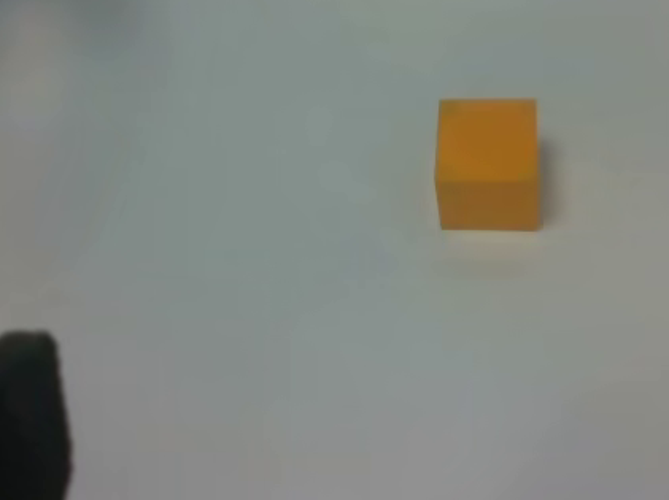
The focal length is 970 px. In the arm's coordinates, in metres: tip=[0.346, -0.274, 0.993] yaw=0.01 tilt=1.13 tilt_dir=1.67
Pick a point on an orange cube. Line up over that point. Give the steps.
Orange cube: pixel (487, 161)
Going straight down, the gripper lands: below the picture
Gap right in the picture ≈ 0.028 m
Gap up in the picture ≈ 0.181 m
Picture right, in the arm's axes = (cos(yaw), sin(yaw)) = (cos(0.01), sin(0.01)) = (1.000, 0.010)
Picture up, in the arm's axes = (-sin(yaw), cos(yaw)) = (-0.010, 1.000)
Move = gap right × picture right + gap up × picture up = 0.028 × (1.000, 0.010) + 0.181 × (-0.010, 1.000) = (0.026, 0.181) m
Target = tip + move = (0.346, -0.274) + (0.026, 0.181) = (0.372, -0.093) m
Length of the move = √(0.026² + 0.181²) = 0.183 m
Already lined up (within 0.02 m)? 0.183 ≥ 0.02, so no
